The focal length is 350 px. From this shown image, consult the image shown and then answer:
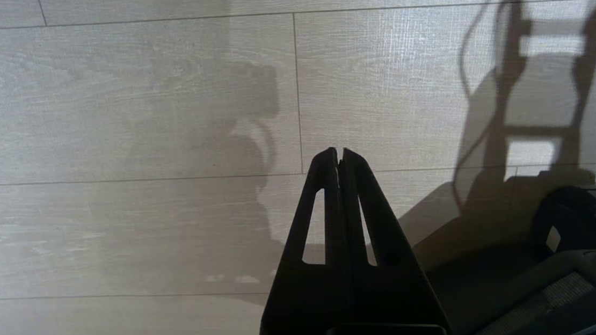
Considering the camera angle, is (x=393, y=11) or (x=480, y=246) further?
(x=480, y=246)

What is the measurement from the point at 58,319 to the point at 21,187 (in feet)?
0.790

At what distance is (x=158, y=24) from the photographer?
40.5 centimetres

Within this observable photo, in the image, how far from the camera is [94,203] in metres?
0.496

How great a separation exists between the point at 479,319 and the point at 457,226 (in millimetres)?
187

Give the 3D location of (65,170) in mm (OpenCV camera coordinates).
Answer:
(-316, 5, 480)

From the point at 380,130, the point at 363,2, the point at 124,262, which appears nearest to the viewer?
the point at 363,2

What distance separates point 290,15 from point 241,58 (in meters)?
0.074

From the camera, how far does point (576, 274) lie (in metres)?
0.277

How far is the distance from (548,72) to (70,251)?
692 millimetres

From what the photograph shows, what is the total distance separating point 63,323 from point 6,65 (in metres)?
0.415

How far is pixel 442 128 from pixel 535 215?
0.626 ft

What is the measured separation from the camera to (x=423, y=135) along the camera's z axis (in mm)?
437

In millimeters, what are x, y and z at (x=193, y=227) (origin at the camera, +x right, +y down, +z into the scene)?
(-149, 85, 501)

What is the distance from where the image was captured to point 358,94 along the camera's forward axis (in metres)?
0.423

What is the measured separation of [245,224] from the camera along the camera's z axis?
49.5 centimetres

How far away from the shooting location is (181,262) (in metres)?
0.524

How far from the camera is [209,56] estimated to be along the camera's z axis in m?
0.415

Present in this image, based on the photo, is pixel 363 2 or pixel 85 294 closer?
pixel 363 2

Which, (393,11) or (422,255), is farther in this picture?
(422,255)

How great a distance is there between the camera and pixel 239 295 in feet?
1.775

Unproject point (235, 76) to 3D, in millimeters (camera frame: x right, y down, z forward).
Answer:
(-74, -109, 422)

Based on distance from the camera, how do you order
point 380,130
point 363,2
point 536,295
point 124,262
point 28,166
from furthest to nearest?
1. point 124,262
2. point 28,166
3. point 380,130
4. point 363,2
5. point 536,295
